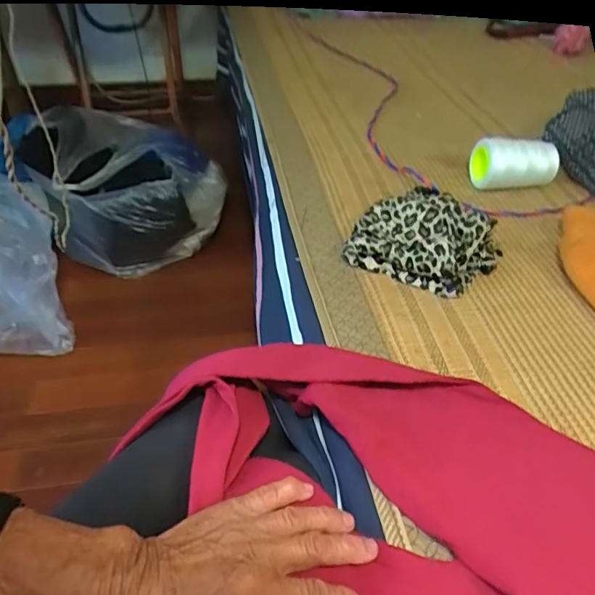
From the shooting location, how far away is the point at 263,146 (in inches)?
28.70

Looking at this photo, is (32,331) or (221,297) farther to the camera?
(221,297)

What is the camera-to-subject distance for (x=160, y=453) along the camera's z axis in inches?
16.84

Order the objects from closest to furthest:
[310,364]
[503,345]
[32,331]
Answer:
[310,364] → [503,345] → [32,331]

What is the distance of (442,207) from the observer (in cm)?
56.9

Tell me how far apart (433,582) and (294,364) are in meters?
0.176

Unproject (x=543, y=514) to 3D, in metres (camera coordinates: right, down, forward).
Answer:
(0.160, 0.140, 0.335)

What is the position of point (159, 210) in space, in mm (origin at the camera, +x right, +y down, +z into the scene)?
(-268, -168, 1002)

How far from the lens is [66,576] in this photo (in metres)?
0.279

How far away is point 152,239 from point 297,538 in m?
0.846

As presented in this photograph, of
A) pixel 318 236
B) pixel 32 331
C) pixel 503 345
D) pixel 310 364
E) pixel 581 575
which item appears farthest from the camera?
pixel 32 331

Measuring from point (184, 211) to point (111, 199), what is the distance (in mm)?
164

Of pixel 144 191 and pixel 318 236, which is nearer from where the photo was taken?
pixel 318 236

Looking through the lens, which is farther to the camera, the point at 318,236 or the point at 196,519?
the point at 318,236

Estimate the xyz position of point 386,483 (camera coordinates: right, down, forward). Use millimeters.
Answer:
(63, 132, 367)

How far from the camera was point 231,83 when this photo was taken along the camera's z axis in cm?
130.1

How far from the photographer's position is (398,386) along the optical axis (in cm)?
41.0

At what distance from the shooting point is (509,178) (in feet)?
2.168

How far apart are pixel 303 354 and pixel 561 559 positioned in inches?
8.72

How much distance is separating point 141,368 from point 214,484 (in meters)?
0.642

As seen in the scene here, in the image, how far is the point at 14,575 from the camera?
0.269m

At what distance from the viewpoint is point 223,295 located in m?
1.128

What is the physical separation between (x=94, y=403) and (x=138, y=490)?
573 millimetres
